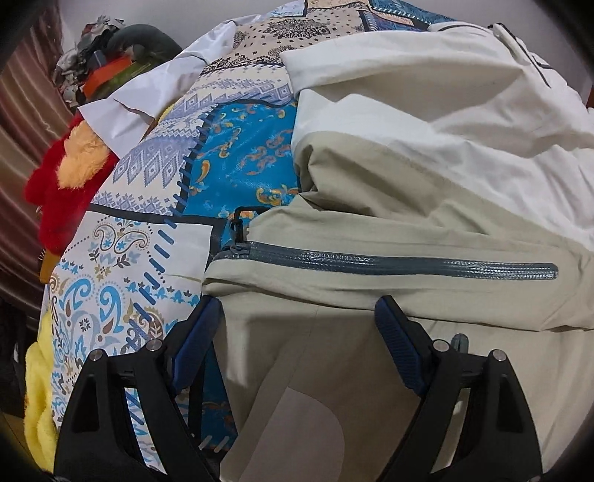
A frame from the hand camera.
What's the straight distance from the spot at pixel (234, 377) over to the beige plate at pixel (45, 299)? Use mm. I'd need a view that shows the beige plate, and this one doesn't.
At which pixel can you see a grey zipper, and how far away, in mm? (390, 261), 100 millimetres
Determine the distance from the spot at pixel (214, 178) to the patchwork bedspread at pixel (148, 237). Use mm. 58 millimetres.
